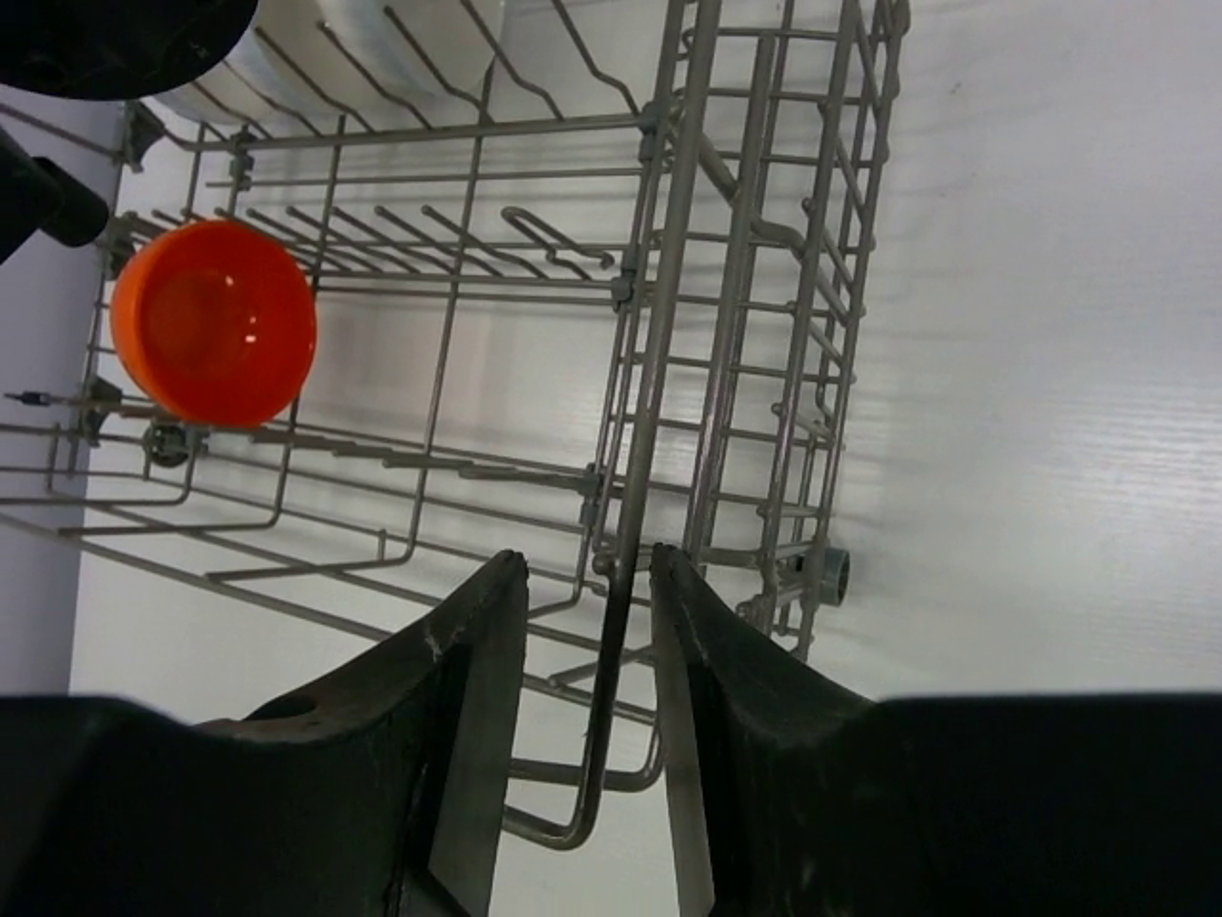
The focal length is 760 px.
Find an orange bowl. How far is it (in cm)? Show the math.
Pixel: (210, 319)
Opposite edges: (109, 323), (316, 323)
Size in pixels = 316 - 109 = 207 px
Actual size ≈ 10.8 cm
Depth = focal length × actual size / size in pixels = 760 × 10.8 / 207 = 39.7 cm
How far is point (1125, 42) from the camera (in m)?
0.316
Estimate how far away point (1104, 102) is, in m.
0.318
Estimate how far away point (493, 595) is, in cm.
11.5
